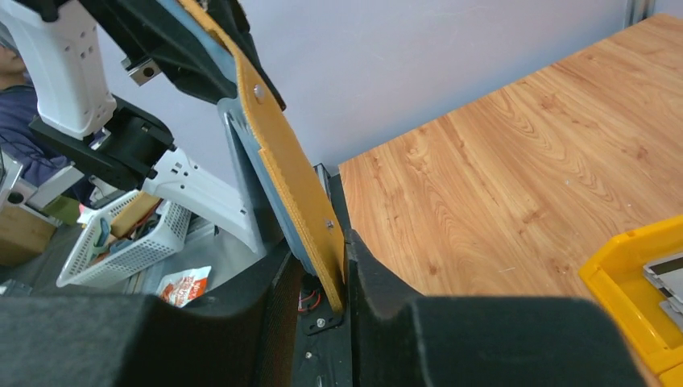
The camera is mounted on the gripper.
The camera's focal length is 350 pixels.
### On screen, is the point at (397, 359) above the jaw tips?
No.

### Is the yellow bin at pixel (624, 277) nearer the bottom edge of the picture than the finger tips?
Yes.

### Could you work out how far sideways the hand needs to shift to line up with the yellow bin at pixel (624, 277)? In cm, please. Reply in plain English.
Just about 35.0 centimetres to the right.

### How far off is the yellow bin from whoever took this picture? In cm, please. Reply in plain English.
That's 41.3 centimetres.

